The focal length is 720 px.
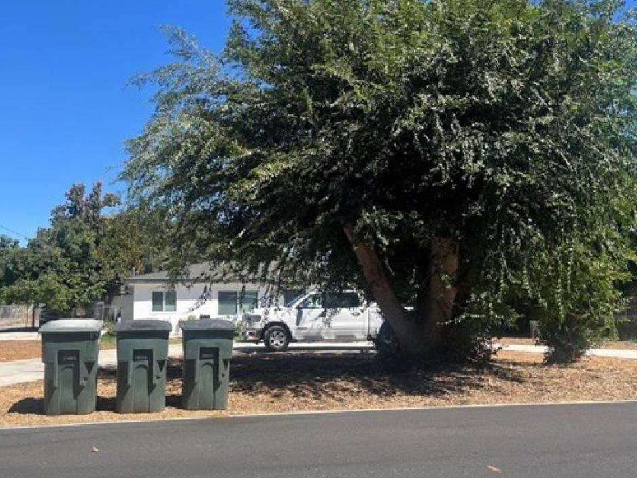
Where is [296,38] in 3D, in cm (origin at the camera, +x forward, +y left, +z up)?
(1131, 34, 316)

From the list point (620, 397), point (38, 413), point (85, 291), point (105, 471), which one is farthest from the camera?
point (85, 291)

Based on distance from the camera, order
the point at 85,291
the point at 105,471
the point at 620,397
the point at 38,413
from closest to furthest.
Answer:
the point at 105,471 < the point at 38,413 < the point at 620,397 < the point at 85,291

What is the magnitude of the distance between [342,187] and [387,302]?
10.6 feet

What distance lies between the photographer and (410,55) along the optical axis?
33.6 feet

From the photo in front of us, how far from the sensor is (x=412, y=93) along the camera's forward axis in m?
10.4

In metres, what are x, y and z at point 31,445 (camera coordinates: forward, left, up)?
(7.83, 3.12, -2.24)

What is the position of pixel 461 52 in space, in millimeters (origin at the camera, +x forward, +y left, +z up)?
(10363, -2040, 2675)

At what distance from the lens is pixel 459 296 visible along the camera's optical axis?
13852 millimetres

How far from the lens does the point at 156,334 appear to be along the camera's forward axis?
976 cm

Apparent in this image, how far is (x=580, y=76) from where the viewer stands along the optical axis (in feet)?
34.7

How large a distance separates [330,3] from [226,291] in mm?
20336

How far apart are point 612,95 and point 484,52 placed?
7.96ft

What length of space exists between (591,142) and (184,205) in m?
6.44

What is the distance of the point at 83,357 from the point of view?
964cm

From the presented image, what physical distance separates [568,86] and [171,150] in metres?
6.19

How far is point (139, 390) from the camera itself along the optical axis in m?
9.79

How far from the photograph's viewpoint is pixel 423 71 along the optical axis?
1031cm

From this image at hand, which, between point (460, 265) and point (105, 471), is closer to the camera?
point (105, 471)

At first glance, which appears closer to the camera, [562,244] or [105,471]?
[105,471]

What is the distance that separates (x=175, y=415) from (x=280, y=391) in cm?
234

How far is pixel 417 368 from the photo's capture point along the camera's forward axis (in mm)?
13248

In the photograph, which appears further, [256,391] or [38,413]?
[256,391]
